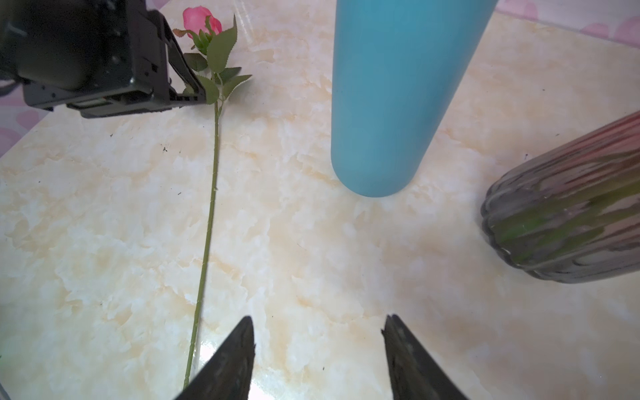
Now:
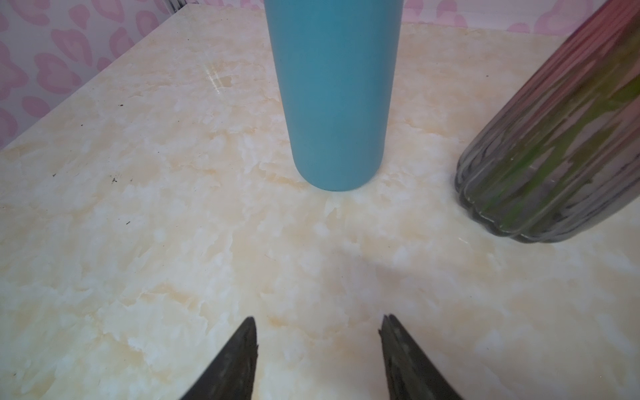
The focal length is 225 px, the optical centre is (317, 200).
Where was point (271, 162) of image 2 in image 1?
[308, 154]
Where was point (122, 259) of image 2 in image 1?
[176, 226]
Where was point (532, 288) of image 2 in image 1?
[529, 315]
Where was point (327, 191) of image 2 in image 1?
[358, 193]
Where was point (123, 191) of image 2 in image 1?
[173, 162]
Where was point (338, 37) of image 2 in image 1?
[403, 92]
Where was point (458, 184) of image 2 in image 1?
[485, 210]
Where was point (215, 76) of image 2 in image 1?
[257, 47]
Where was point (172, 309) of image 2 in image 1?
[219, 276]
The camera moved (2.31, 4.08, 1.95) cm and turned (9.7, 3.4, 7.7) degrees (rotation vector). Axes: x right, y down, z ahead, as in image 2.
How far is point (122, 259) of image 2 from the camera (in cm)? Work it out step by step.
In image 1: (176, 226)
Lens distortion: small
With the camera's turn undone = (176, 226) rotated by (-9.7, -3.4, -7.7) degrees = (158, 289)
Parallax in x = 158 - 122 = 36 px
Pixels from centre = 158 - 317 = -159 px
Depth = (focal length × move right - pixels from centre × move ahead) / parallax = (225 × 2.31 - (-159) × 1.95) / 36 = (519.75 - (-310.05)) / 36 = 829.8 / 36 = 23.0 cm
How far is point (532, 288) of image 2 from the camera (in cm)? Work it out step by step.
In image 1: (529, 315)
Lens distortion: small, but non-square pixels can throw off triangulation
Depth ≈ 18.0 cm
